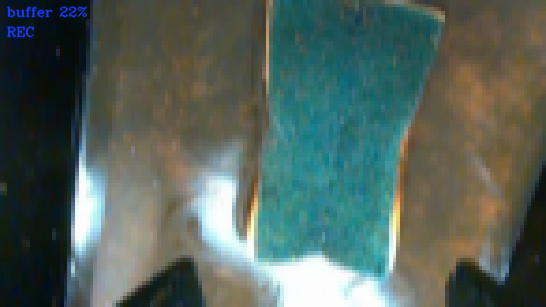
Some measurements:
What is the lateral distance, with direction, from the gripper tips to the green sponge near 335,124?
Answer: right: 0.4 centimetres
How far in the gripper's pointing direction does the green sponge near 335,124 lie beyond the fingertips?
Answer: 4.7 centimetres
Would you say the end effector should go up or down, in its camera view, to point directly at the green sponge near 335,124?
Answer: up
